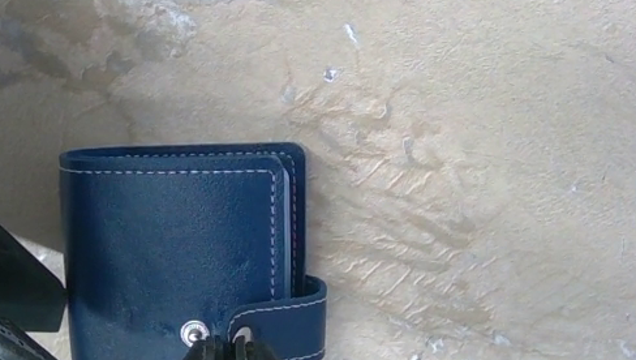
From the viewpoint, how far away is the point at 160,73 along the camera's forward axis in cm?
17.8

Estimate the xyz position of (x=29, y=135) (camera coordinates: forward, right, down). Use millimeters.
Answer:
(179, -97, -15)

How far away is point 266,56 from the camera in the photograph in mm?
178

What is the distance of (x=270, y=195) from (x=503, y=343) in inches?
3.82

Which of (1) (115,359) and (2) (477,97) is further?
(2) (477,97)

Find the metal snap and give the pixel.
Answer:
[194,328]

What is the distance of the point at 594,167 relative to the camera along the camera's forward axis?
184mm

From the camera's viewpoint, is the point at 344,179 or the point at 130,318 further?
the point at 344,179

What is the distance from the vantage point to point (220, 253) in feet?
0.504

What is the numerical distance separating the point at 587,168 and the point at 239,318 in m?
0.115

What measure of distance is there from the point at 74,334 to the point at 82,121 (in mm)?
69

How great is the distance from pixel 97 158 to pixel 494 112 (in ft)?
0.390

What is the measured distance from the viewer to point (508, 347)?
192mm

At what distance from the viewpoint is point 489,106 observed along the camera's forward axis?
181 millimetres

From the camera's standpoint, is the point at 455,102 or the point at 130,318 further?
the point at 455,102

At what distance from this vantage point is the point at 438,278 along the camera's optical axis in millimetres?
188

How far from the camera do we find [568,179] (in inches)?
7.27

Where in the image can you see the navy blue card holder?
(177,232)

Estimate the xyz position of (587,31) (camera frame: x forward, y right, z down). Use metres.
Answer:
(0.179, 0.077, -0.042)
